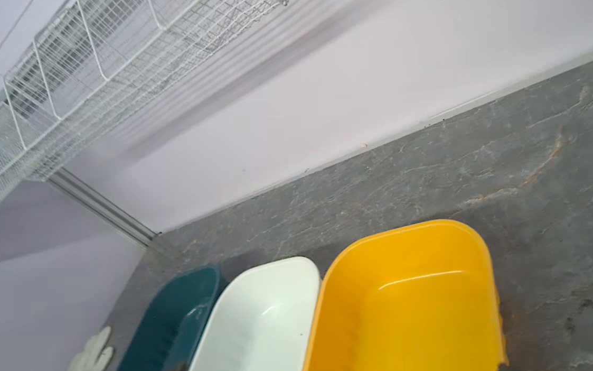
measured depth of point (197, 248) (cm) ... 74
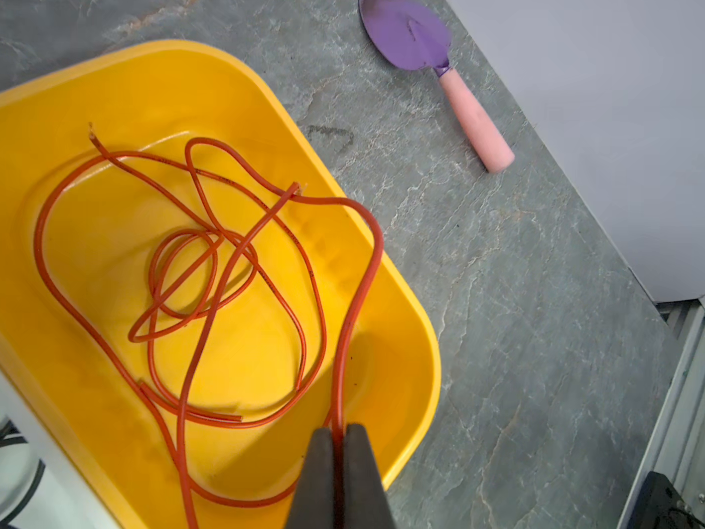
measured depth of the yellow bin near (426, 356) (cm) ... 20
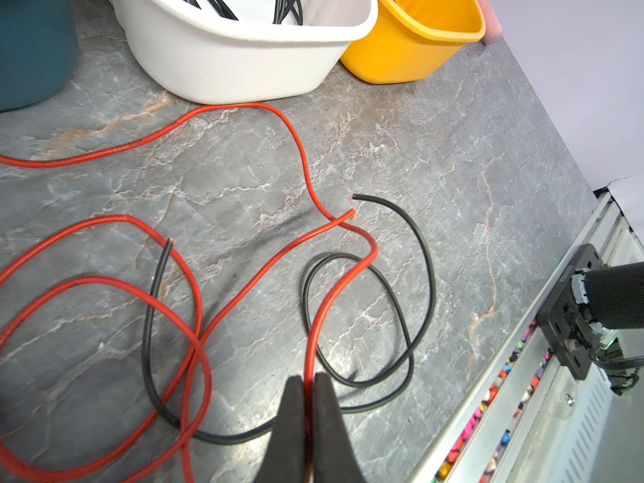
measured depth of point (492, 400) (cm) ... 24
